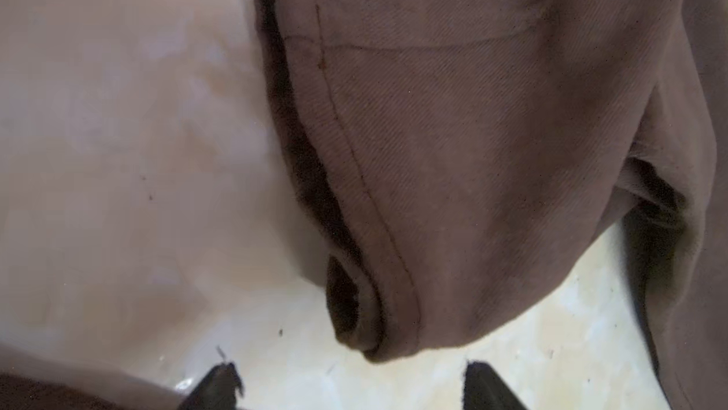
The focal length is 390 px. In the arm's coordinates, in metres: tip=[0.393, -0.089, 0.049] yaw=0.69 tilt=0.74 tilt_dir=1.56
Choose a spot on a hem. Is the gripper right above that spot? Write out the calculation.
Hem: at (326, 135)
Where the gripper would land: (292, 339)
Error right in the picture ~ 0.005 m
Error up in the picture ~ 0.062 m
Picture right, in the arm's axes = (cos(yaw), sin(yaw)) = (cos(0.69), sin(0.69)) = (0.771, 0.637)
Picture up, in the arm's axes = (-sin(yaw), cos(yaw)) = (-0.637, 0.771)
Move = error right * picture right + error up * picture up = 0.005 * (0.771, 0.637) + 0.062 * (-0.637, 0.771) = (-0.036, 0.051) m
Goal = tip + move = (0.393, -0.089) + (-0.036, 0.051) = (0.357, -0.038) m
Length of the move = sqrt((-0.036)**2 + 0.051**2) = 0.062 m
Lined up (within 0.02 m)? 0.062 >= 0.02, so no
